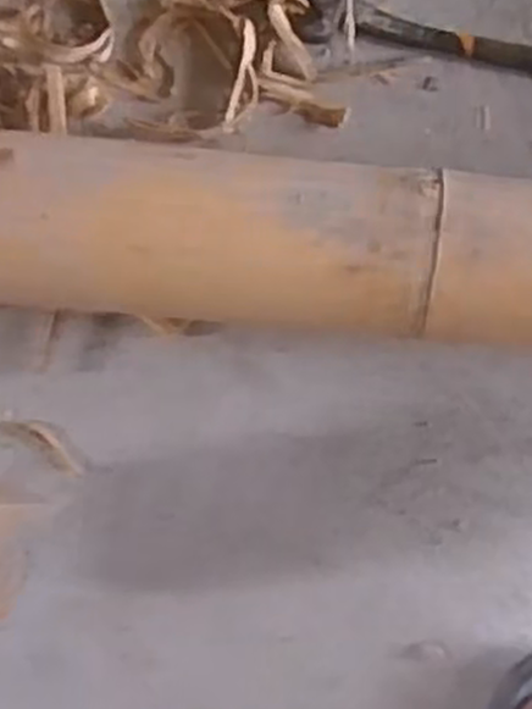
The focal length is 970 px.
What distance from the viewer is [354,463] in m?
0.523

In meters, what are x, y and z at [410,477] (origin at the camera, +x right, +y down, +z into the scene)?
(0.077, 0.064, 0.518)

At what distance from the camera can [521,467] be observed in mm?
508

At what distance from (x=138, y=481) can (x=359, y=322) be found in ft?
0.550

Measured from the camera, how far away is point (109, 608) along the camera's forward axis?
21.02 inches

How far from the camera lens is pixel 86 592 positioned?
53.3 centimetres

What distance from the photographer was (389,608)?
20.72 inches

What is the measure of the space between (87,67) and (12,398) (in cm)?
17.8

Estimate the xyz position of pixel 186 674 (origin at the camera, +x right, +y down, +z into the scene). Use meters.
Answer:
(-0.038, 0.163, 0.536)

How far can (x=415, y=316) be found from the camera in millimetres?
431

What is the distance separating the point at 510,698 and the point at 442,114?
303 mm

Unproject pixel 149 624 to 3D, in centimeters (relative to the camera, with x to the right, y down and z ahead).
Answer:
(-5.7, 13.7, 53.5)

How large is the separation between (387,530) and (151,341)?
0.159 metres

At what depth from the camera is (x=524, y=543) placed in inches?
20.11

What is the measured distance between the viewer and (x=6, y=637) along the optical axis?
0.534 metres

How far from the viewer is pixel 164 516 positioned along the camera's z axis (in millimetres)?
534
